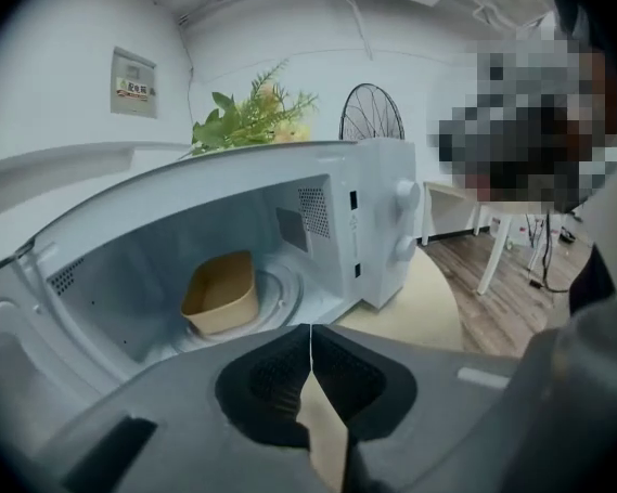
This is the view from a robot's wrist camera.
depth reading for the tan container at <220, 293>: 11.0 in
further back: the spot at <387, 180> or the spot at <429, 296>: the spot at <429, 296>
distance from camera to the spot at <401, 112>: 45.4 in
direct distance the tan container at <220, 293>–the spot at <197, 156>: 10.0 in
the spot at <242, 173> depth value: 4.6 in
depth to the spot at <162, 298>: 10.5 in
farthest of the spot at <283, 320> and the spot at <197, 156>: the spot at <283, 320>
